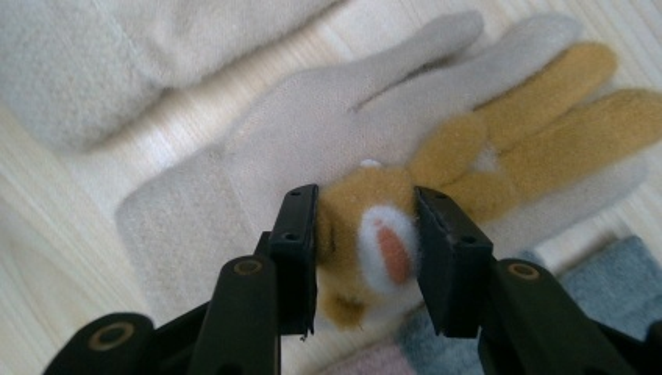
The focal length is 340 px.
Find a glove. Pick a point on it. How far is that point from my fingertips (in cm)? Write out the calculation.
Where the fingertips would meet: pixel (357, 207), depth ≈ 11.2 cm
Glove: pixel (350, 113), depth ≈ 9.8 cm
Ahead = object depth − fingertip depth = 9.8 − 11.2 = -1.4 cm
Right of the fingertips ≈ -0.3 cm
Down from the fingertips ≈ -2.8 cm
Total distance = √(ahead² + right² + down²) = √((-1.4)² + (-0.3)² + (-2.8)²) = 3.1 cm
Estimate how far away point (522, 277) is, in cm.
6.3
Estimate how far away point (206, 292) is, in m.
0.125
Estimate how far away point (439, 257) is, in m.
0.073
